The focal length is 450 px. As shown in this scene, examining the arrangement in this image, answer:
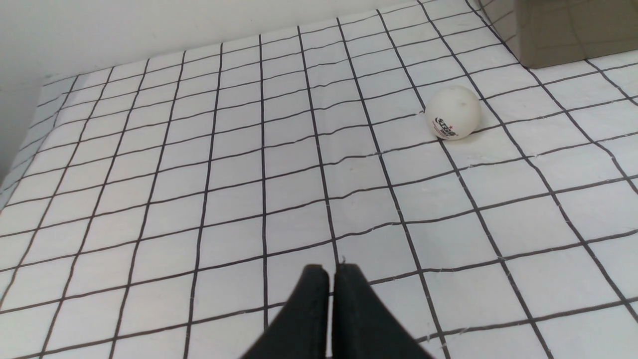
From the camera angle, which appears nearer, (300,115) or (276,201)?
(276,201)

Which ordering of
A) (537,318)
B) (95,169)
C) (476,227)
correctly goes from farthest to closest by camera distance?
(95,169), (476,227), (537,318)

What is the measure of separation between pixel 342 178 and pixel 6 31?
456mm

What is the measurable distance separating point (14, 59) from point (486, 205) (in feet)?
1.846

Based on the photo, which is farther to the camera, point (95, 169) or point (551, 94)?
point (95, 169)

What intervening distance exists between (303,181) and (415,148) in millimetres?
89

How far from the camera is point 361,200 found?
31.4 centimetres

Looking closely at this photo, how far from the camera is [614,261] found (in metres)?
0.246

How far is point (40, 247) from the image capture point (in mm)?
337

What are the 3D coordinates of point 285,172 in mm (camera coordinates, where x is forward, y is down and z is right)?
(351, -10, -28)

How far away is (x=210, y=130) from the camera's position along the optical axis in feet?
1.356

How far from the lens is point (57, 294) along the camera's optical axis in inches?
11.84

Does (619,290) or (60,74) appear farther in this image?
(60,74)

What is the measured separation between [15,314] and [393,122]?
30.3 centimetres

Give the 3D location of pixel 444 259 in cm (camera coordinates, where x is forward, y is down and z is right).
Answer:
(26.7, 4.4, 7.3)

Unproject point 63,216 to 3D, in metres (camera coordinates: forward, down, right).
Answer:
(0.360, 0.025, -0.204)

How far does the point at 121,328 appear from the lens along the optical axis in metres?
0.272

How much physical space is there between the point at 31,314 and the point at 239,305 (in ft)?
0.461

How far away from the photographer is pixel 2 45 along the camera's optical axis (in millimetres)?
530

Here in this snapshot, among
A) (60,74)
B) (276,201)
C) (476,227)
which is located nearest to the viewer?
(476,227)

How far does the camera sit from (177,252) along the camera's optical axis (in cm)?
31.0

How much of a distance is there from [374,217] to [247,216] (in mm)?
91

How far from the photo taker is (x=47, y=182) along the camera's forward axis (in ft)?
1.309
